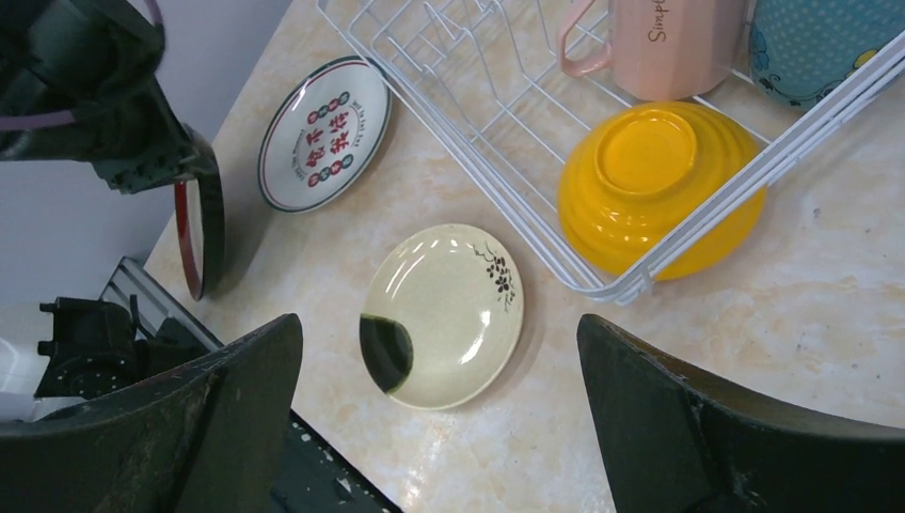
Are my fingertips within 9.7 cm of the blue cup seen at (815, 37)? Reply YES or NO.
NO.
Straight-line distance, gripper fingertips to the pink cup seen at (670, 47) in centimeters?
Approx. 23.7 cm.
So if I just push forward from here, do I pass within 4.3 cm of the dish rack seen at (463, 52)? Reply YES or NO.
NO.
In gripper-forward terms, how far away is the yellow bowl seen at (667, 150) from the tips in centimeters?
Approx. 13.3 cm.
How far must the jaws travel forward to reach the level of the dish rack seen at (463, 52) in centimeters?
Approx. 39.2 cm.
Compared with the jaws, is the yellow bowl seen at (667, 150) on the left or the right?
Right.
